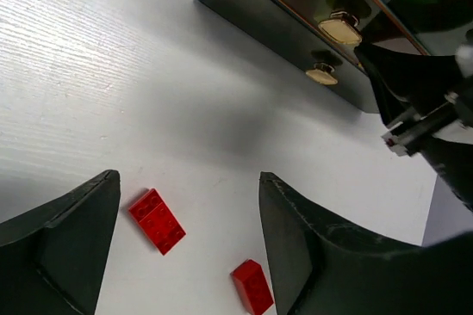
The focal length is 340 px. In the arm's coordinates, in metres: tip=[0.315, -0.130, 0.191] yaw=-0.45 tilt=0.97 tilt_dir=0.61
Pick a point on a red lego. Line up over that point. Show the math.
Red lego: at (150, 213)
Spot straight below the gripper: (77, 146)
Error right in the image ≈ 0.060 m
Error up in the image ≈ -0.065 m
Image right, in the arm's axes = (cos(yaw), sin(yaw)) = (cos(-0.45), sin(-0.45)) = (0.900, -0.435)
Image up, in the arm's axes = (-sin(yaw), cos(yaw)) = (0.435, 0.900)
Move = error right · image right + error up · image up = 0.060 · (0.900, -0.435) + (-0.065) · (0.435, 0.900) = (0.026, -0.085) m
Target = tip + move = (0.315, -0.130) + (0.026, -0.085) = (0.341, -0.215) m
Distance to move = √(0.026² + (-0.085)²) = 0.089 m
Lined up before the move (within 0.02 m)? 0.089 ≥ 0.02, so no
